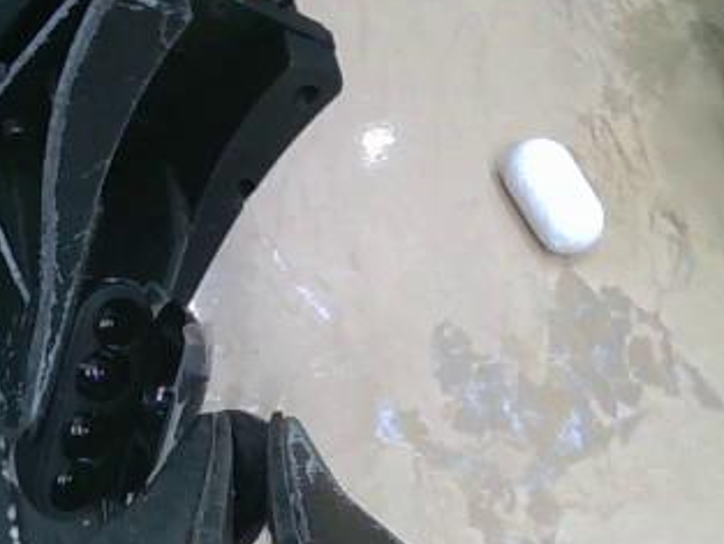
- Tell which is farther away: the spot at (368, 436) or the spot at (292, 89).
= spot at (368, 436)
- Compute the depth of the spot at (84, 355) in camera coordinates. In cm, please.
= 22.8
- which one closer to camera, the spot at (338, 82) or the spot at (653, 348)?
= spot at (338, 82)
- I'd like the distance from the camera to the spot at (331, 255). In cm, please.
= 46.8
